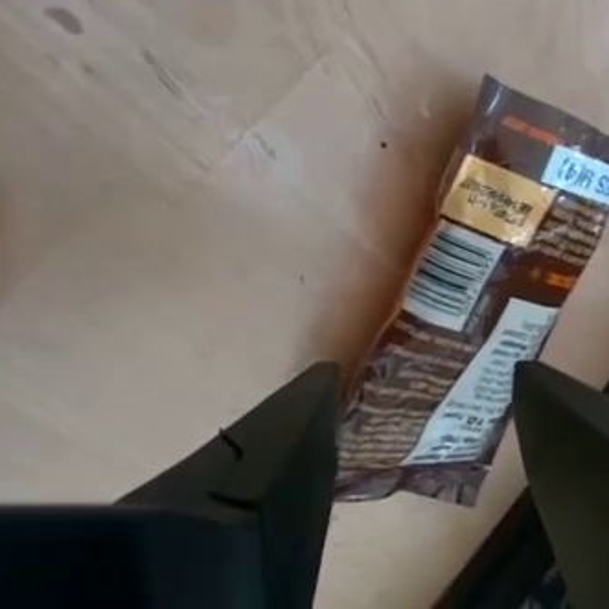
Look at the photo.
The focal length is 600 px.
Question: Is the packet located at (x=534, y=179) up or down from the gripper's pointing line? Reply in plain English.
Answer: To aim directly at the packet located at (x=534, y=179), the end effector must shift, in its own frame, up.

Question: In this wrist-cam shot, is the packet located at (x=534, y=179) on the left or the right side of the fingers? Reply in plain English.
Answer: In the photo, the packet located at (x=534, y=179) is found to the right of the gripper.

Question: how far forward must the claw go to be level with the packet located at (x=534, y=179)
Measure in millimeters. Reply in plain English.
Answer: Counting only the direction the gripper points, the packet located at (x=534, y=179) is ahead of the jaw tips by 44 mm.

